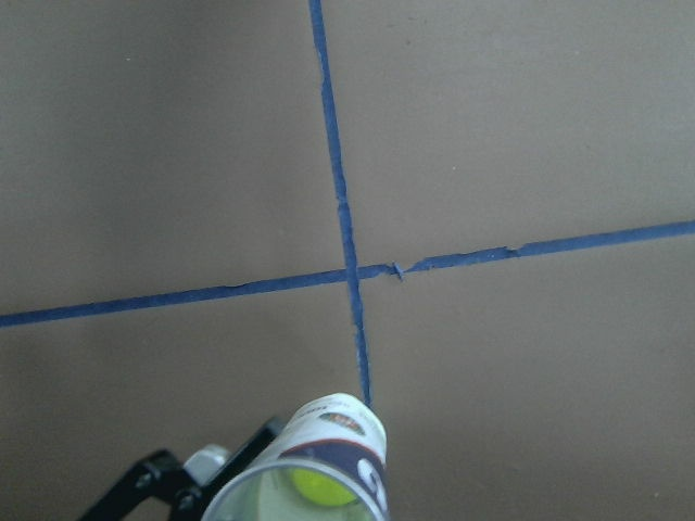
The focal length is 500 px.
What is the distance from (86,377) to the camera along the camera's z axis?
16.29 inches

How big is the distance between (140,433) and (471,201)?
32.7cm

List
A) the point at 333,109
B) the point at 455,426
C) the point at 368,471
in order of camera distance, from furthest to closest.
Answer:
1. the point at 333,109
2. the point at 455,426
3. the point at 368,471

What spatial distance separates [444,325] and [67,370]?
31.2 cm

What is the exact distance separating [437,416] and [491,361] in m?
0.060

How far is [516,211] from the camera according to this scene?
400 millimetres

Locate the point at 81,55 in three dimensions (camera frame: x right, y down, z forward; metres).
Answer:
(-0.233, -0.177, 0.437)

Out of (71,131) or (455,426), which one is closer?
(455,426)

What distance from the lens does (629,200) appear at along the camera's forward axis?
395 mm

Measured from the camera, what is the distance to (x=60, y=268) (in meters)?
0.423

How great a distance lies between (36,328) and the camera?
420 millimetres

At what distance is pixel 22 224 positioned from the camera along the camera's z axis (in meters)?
0.428

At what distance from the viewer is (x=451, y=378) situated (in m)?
0.393

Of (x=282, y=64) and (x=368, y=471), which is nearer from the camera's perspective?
(x=368, y=471)

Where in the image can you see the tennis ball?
[315,485]

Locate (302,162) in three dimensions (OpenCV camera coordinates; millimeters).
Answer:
(-38, -80, 415)

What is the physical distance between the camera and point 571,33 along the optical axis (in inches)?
16.12

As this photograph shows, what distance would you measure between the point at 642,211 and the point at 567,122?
91 millimetres
